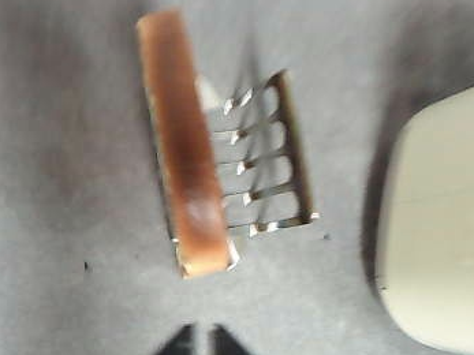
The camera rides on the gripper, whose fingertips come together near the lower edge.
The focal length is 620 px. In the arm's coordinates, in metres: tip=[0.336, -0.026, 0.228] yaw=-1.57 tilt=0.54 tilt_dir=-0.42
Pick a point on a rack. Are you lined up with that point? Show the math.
Rack: at (268, 156)
Going straight down, the gripper lands at: (110, 317)
Gap right in the picture ~ 0.094 m
Gap up in the picture ~ 0.096 m
Picture right, in the arm's axes = (cos(yaw), sin(yaw)) = (cos(-1.57), sin(-1.57)) = (0.001, -1.000)
Picture up, in the arm's axes = (-sin(yaw), cos(yaw)) = (1.000, 0.001)
Move = gap right * picture right + gap up * picture up = 0.094 * (0.001, -1.000) + 0.096 * (1.000, 0.001) = (0.096, -0.094) m
Target = tip + move = (0.336, -0.026) + (0.096, -0.094) = (0.432, -0.120) m
Distance to move = sqrt(0.096**2 + (-0.094)**2) = 0.134 m
Lined up (within 0.02 m)? 0.134 >= 0.02, so no
